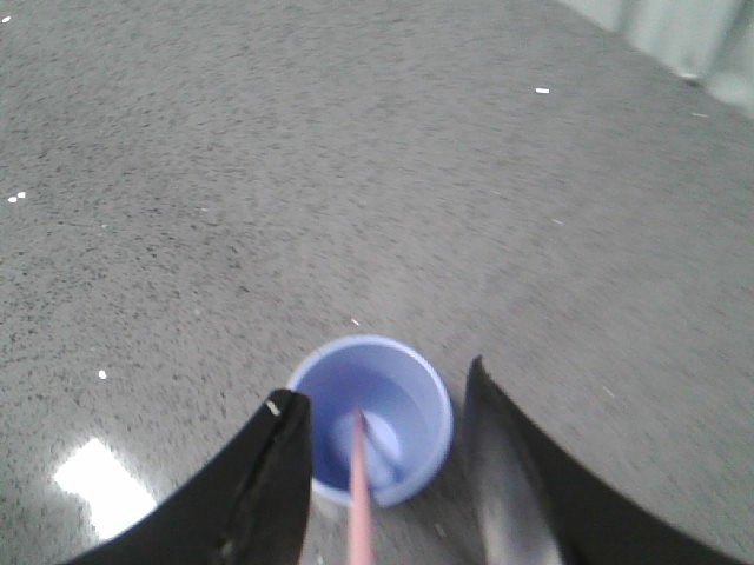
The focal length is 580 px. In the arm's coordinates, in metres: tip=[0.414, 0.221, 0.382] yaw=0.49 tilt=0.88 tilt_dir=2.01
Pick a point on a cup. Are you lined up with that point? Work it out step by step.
Cup: pixel (416, 374)
Where the gripper would land, going straight down: (371, 504)
Gap right in the picture ≈ 0.025 m
Gap up in the picture ≈ 0.067 m
Picture right, in the arm's axes = (cos(yaw), sin(yaw)) = (cos(0.49), sin(0.49)) = (0.882, 0.471)
Picture up, in the arm's axes = (-sin(yaw), cos(yaw)) = (-0.471, 0.882)
Move = gap right * picture right + gap up * picture up = 0.025 * (0.882, 0.471) + 0.067 * (-0.471, 0.882) = (-0.010, 0.071) m
New position = tip + move = (0.414, 0.221) + (-0.010, 0.071) = (0.404, 0.292) m
Distance to move = sqrt((-0.010)^2 + 0.071^2) = 0.072 m
Lined up (within 0.02 m)? 0.072 >= 0.02, so no
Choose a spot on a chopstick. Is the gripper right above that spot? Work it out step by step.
Chopstick: pixel (359, 483)
Where the gripper would land, going straight down: (371, 504)
Gap right in the picture ≈ -0.003 m
Gap up in the picture ≈ 0.011 m
Picture right, in the arm's axes = (cos(yaw), sin(yaw)) = (cos(0.49), sin(0.49)) = (0.882, 0.471)
Picture up, in the arm's axes = (-sin(yaw), cos(yaw)) = (-0.471, 0.882)
Move = gap right * picture right + gap up * picture up = -0.003 * (0.882, 0.471) + 0.011 * (-0.471, 0.882) = (-0.008, 0.008) m
New position = tip + move = (0.414, 0.221) + (-0.008, 0.008) = (0.406, 0.229) m
Distance to move = sqrt((-0.008)^2 + 0.008^2) = 0.011 m
Lined up (within 0.02 m)? 0.011 < 0.02, so yes
